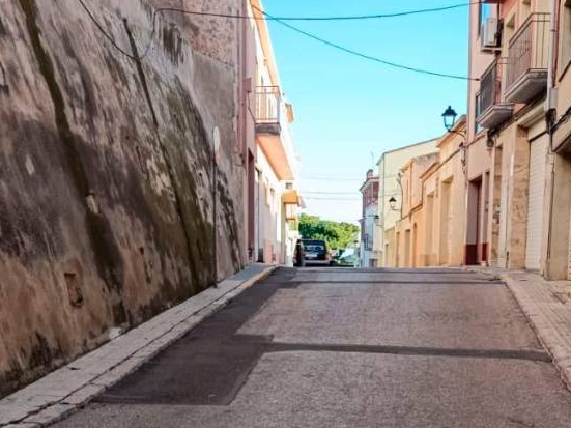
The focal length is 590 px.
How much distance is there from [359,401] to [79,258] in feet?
9.79

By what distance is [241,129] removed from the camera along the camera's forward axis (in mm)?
14711

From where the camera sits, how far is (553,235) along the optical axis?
1026 centimetres

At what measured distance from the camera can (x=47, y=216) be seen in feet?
17.6

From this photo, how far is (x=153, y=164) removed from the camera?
8.59 m

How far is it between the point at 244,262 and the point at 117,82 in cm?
660

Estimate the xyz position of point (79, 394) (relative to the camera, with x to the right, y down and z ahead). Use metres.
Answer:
(-1.57, 1.38, 4.62)

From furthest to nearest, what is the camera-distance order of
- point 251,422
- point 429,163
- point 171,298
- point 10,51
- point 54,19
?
point 429,163 → point 171,298 → point 54,19 → point 10,51 → point 251,422

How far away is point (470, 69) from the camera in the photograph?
19.8m

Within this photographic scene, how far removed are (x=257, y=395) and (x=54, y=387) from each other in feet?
5.14

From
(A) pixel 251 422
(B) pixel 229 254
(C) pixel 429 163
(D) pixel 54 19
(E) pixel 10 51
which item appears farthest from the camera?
(C) pixel 429 163

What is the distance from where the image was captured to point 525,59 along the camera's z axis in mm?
12312

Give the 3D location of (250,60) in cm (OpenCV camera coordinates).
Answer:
(-101, -444, 1708)

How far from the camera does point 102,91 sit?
24.2 ft

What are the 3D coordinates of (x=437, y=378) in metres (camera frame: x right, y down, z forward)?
(1.35, 1.46, 5.10)

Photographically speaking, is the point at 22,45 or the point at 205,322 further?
the point at 205,322

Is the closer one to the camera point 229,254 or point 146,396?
point 146,396

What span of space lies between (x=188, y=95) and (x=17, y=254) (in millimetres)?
7403

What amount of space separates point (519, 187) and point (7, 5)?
11.1 metres

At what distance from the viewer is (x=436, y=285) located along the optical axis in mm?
10452

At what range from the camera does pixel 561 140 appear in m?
9.62

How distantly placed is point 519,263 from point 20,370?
37.6 ft

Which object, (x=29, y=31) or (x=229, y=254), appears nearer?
(x=29, y=31)
